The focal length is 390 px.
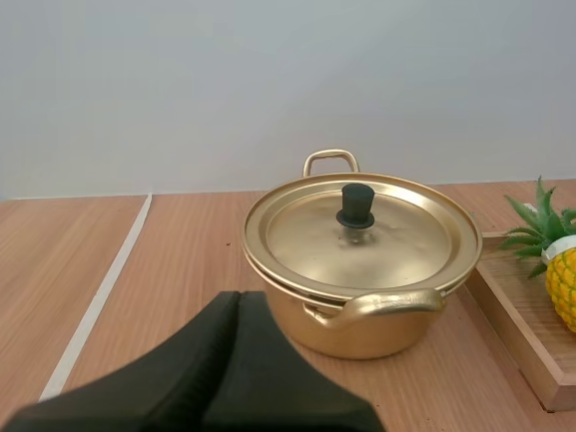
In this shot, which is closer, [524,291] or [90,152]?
[524,291]

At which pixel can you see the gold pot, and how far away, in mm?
(376, 333), 246 mm

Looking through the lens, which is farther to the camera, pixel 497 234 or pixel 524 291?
pixel 497 234

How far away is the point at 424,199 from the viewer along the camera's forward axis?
0.319 meters

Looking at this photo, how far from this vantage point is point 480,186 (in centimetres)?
50.1

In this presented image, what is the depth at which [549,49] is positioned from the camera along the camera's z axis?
427 millimetres

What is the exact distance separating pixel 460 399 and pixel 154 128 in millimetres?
404

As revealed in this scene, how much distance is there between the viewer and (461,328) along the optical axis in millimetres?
297

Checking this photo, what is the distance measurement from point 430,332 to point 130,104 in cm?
38.8

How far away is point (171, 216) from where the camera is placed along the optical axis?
1.464ft

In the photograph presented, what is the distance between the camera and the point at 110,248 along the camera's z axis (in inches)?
15.50

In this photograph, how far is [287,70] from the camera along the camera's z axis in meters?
0.426

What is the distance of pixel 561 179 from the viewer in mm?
516

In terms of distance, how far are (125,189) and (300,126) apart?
238mm

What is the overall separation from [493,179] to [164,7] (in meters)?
0.447

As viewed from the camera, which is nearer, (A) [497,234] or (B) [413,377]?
(B) [413,377]

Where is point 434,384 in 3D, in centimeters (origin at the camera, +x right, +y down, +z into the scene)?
(9.7, 11.1, 25.7)

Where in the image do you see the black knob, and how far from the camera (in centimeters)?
[355,207], 27.3 centimeters

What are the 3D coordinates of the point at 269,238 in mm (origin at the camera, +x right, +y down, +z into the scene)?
(-14, 17, 283)
